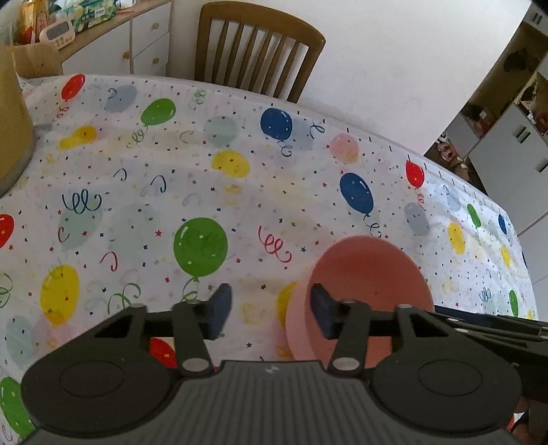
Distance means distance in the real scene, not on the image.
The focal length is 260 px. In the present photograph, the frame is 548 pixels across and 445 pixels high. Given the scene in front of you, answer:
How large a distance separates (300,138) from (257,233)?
142 mm

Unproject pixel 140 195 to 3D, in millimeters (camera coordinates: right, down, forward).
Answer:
(-116, -29, 205)

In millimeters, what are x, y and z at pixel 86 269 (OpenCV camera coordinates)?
(-144, 32, 160)

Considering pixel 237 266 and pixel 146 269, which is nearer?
pixel 146 269

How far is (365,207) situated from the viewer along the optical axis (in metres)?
0.27

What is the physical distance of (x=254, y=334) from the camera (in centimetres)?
17.6

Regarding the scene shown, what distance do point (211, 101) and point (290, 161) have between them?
0.413 ft

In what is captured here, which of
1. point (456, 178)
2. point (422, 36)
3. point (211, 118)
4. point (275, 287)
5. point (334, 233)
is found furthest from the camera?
point (422, 36)

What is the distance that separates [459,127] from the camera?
2042mm

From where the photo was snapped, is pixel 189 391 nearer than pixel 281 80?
Yes

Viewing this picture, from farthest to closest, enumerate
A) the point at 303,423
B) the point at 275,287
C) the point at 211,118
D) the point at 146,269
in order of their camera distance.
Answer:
the point at 211,118 → the point at 275,287 → the point at 146,269 → the point at 303,423

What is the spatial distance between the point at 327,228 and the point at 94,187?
8.90 inches

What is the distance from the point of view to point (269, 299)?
0.632ft

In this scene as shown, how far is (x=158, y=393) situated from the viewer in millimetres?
46

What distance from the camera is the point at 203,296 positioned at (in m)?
0.18

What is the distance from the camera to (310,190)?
0.857 feet

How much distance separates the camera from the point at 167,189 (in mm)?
216

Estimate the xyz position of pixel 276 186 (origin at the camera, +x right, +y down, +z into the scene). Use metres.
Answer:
(0.006, -0.041, 0.250)

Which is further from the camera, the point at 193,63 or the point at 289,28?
the point at 193,63

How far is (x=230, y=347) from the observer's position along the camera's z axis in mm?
166

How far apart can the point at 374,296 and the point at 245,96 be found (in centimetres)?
27.9

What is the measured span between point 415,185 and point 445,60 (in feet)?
2.86

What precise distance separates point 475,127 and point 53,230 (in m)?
2.97
